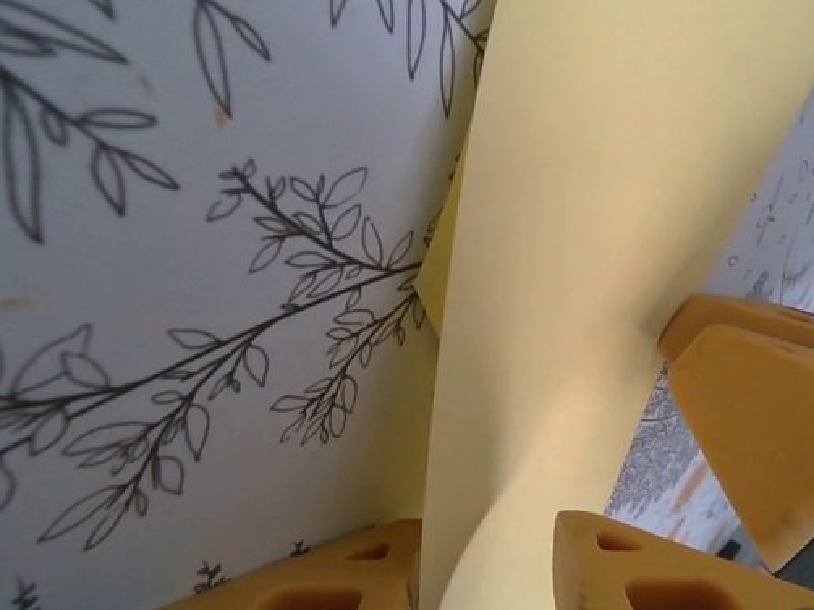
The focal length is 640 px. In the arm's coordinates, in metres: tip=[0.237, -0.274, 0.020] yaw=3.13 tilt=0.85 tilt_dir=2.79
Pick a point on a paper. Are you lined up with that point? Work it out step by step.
Paper: pixel (618, 228)
Spot straight below the gripper: (452, 513)
Gap right in the picture ≈ 0.043 m
Gap up in the picture ≈ 0.030 m
Picture right, in the arm's axes = (cos(yaw), sin(yaw)) = (cos(3.13), sin(3.13)) = (-1.000, 0.012)
Picture up, in the arm's axes = (-sin(yaw), cos(yaw)) = (-0.012, -1.000)
Move = gap right × picture right + gap up × picture up = 0.043 × (-1.000, 0.012) + 0.030 × (-0.012, -1.000) = (-0.043, -0.029) m
New position = tip + move = (0.237, -0.274) + (-0.043, -0.029) = (0.194, -0.303) m
Length of the move = √((-0.043)² + (-0.029)²) = 0.052 m
Lined up (within 0.02 m)? 0.052 ≥ 0.02, so no
